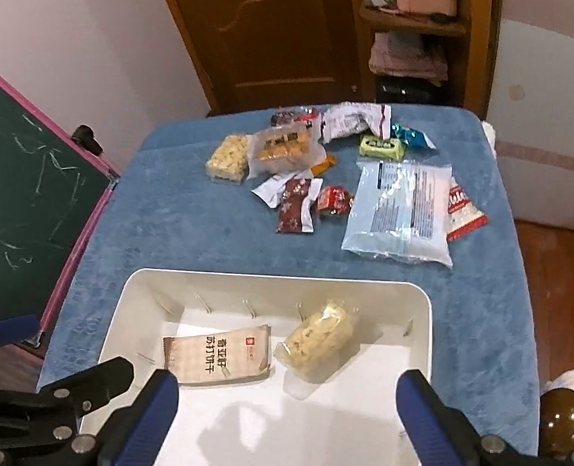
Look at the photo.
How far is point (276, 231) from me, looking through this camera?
Depth: 46 centimetres.
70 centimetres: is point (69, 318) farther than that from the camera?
no
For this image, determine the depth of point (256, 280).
33 centimetres, roughly.
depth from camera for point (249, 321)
Its depth is about 38 centimetres.
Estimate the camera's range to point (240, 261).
That's 44 centimetres.
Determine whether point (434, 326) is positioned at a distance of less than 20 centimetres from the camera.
no
